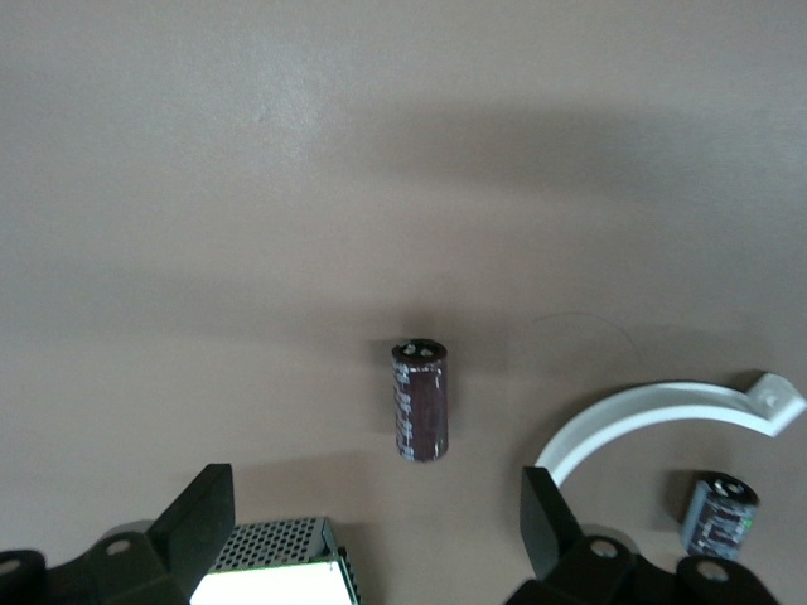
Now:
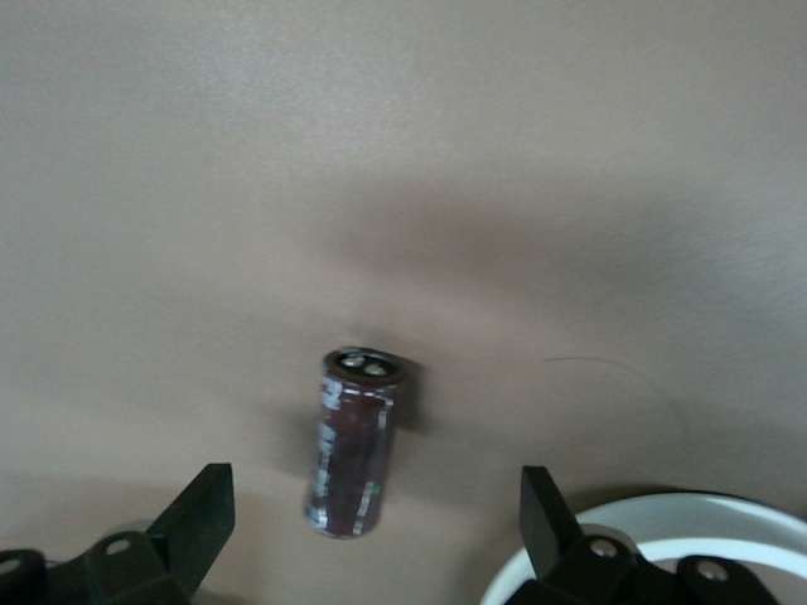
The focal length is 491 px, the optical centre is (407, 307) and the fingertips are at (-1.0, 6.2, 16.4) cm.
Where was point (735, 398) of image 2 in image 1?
[663, 318]
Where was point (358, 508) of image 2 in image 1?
[435, 443]
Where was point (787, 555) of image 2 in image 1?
[714, 409]
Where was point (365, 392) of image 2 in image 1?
[422, 368]
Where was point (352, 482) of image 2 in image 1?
[427, 425]
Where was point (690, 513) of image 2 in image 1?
[648, 397]
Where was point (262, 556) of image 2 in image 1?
[373, 489]
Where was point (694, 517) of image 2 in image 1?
[650, 399]
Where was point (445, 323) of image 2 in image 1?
[463, 311]
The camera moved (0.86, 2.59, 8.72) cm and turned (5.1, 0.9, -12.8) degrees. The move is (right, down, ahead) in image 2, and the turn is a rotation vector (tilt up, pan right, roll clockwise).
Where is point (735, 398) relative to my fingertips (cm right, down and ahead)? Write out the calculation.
Match in image 1: (663, 318)
Lens distortion: small
Corrected for the turn = (663, 318) rotated by (-5.1, -0.9, 12.8) degrees = (642, 417)
Shift in x = 642 - 735 = -93 px
Pixels from centre = 642 - 407 = 235 px
Depth = (focal length * move right - pixels from centre * move ahead) / shift = (491 * 0.86 - 235 * 8.72) / (-93) = (422.26 - 2049.2) / (-93) = -1626.94 / (-93) = 17.5 cm
Right of the camera ~ 11.9 cm
Down from the camera ~ 3.3 cm
From the fingertips = (right, down, depth) - fingertips = (11.9, 3.3, 17.5) - (-1.0, 6.2, 16.4) = (12.9, -2.9, 1.1) cm
Between the fingers? no
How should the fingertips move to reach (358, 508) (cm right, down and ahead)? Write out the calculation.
Match in image 1: (435, 443)
Lens distortion: small
Corrected for the turn = (435, 443) rotated by (-5.1, -0.9, 12.8) degrees = (391, 493)
Shift in x = 391 - 358 = 33 px
Pixels from centre = 391 - 407 = -16 px
Depth = (focal length * move right - pixels from centre * move ahead) / shift = (491 * 0.86 - (-16) * 8.72) / 33 = (422.26 - (-139.52)) / 33 = 561.78 / 33 = 17.0 cm
Right of the camera = (x - centre x) * depth / focal length = (358 - 407) * 17.0 / 491 = -1.7 cm
Down from the camera = (y - centre y) * depth / focal length = (508 - 307) * 17.0 / 491 = 7.0 cm
From the fingertips = (right, down, depth) - fingertips = (-1.7, 7.0, 17.0) - (-1.0, 6.2, 16.4) = (-0.7, 0.8, 0.6) cm
Between the fingers? maybe
